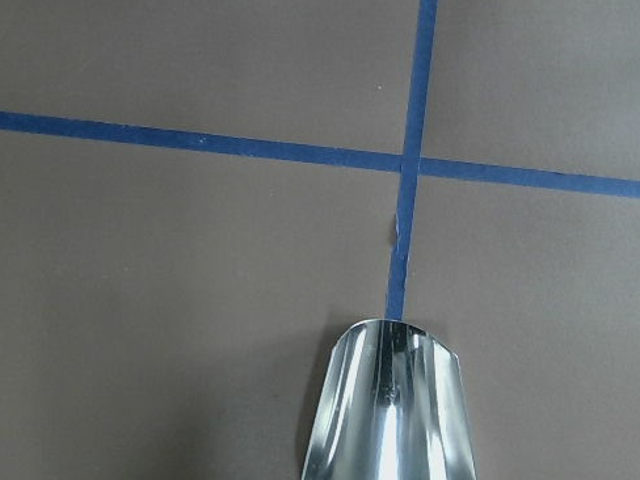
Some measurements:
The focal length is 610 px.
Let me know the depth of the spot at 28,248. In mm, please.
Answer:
331 millimeters
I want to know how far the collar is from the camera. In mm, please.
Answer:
no collar in this image
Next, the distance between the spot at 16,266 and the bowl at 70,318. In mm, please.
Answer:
not found
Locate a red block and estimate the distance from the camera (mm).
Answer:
red block not found
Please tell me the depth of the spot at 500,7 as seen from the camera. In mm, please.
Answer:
348 millimeters
